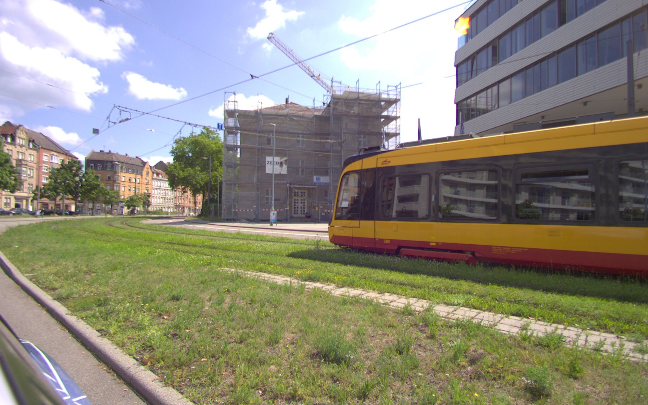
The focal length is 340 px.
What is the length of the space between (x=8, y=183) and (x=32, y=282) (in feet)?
174

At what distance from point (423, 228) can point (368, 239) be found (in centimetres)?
192

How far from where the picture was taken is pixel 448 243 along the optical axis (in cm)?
867

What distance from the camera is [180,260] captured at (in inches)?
359

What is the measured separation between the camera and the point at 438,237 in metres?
8.85

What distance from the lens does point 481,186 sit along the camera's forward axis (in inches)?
410

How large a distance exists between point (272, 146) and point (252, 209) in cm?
783

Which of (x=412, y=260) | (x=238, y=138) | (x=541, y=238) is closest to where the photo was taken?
(x=541, y=238)

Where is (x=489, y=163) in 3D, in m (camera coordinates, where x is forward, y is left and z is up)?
(8.22, -4.16, 0.90)

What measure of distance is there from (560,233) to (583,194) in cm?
278

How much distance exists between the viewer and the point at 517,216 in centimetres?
808

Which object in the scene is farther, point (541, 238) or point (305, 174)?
point (305, 174)

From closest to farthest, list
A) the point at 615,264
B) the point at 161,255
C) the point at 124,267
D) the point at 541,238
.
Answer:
the point at 615,264
the point at 541,238
the point at 124,267
the point at 161,255

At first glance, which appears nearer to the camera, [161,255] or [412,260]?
[412,260]

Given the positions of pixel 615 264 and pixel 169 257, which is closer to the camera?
pixel 615 264

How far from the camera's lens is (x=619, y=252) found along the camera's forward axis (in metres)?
6.51

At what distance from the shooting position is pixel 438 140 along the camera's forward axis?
374 inches

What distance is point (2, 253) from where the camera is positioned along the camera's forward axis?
34.5 ft

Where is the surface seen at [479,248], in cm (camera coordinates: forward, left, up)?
(821, -390, -111)

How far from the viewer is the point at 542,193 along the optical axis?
7461 millimetres

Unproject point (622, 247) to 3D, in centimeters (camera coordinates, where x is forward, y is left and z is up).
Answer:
(649, -586, -86)

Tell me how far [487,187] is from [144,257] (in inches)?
414

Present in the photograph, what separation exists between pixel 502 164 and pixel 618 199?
3266mm
